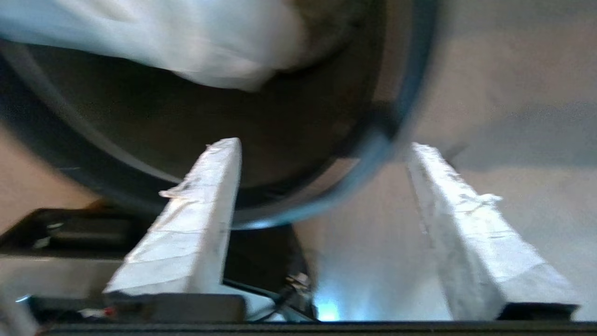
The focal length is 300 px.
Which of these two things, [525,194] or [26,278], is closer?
[26,278]

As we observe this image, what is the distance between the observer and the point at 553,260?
588 mm

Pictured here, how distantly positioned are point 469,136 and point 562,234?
0.305 metres

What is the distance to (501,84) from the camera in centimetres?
44.6

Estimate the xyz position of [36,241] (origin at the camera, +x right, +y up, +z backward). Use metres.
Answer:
(-0.354, -0.096, -0.402)

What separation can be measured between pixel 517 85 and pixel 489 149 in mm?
111

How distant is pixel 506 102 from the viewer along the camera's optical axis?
462mm

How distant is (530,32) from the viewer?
0.404 metres

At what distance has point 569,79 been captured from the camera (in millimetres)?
436

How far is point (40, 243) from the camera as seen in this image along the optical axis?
1.298 ft

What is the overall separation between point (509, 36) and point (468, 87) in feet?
0.261

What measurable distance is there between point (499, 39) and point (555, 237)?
0.423 metres

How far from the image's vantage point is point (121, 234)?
38.8 centimetres

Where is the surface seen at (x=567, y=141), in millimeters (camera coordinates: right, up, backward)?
(449, 47, -497)

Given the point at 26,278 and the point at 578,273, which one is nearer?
the point at 26,278

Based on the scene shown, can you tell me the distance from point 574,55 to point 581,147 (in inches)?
6.90

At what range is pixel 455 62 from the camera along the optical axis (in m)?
0.431

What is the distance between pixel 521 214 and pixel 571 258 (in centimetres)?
15.2

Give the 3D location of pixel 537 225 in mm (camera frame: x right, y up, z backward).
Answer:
(461, -108, -575)

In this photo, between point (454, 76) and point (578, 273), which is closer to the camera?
point (454, 76)

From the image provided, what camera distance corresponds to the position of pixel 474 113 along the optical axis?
0.473 meters
